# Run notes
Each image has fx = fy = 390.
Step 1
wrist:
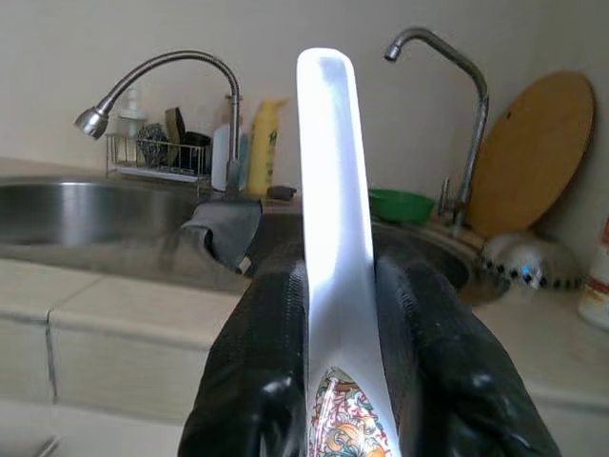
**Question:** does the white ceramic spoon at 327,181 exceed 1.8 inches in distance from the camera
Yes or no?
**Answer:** yes

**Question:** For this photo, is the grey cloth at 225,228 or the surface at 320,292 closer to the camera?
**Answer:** surface at 320,292

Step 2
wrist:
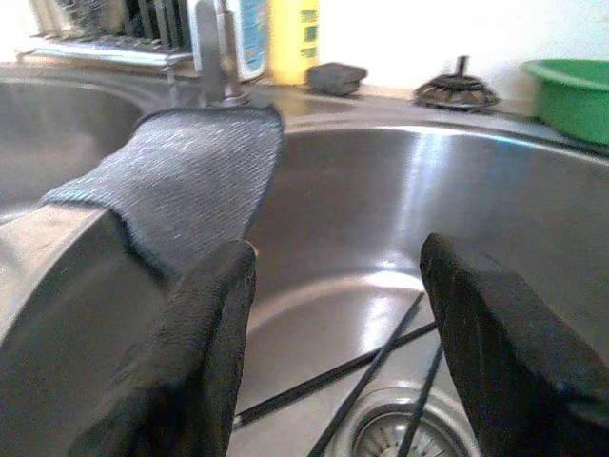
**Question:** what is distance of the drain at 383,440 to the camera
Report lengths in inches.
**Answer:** 11.9

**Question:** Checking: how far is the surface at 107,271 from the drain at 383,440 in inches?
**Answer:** 9.6

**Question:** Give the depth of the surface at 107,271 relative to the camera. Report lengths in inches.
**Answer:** 7.6

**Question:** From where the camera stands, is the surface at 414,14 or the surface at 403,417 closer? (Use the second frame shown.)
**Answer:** surface at 403,417

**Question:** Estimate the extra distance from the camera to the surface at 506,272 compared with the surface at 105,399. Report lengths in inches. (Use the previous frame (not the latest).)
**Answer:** 7.0

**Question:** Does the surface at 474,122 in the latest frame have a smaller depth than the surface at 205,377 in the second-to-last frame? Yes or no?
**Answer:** no

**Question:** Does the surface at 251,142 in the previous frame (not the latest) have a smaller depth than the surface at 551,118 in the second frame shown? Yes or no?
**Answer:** no

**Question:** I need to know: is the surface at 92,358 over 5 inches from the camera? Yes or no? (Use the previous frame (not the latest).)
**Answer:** yes

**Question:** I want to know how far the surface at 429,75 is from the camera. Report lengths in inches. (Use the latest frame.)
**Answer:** 15.2

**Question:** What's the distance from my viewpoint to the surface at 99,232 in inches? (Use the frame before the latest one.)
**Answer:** 30.1

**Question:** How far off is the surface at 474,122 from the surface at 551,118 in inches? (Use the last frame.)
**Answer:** 2.2

